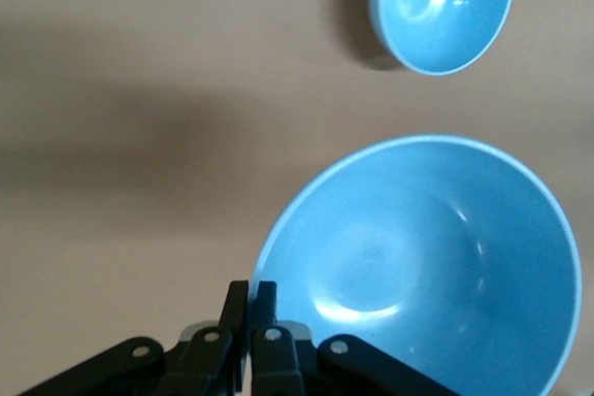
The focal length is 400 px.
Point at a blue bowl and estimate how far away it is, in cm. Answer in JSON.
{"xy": [427, 246], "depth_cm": 18.4}
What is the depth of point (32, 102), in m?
0.31
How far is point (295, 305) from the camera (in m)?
0.17
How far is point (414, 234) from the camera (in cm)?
18.4
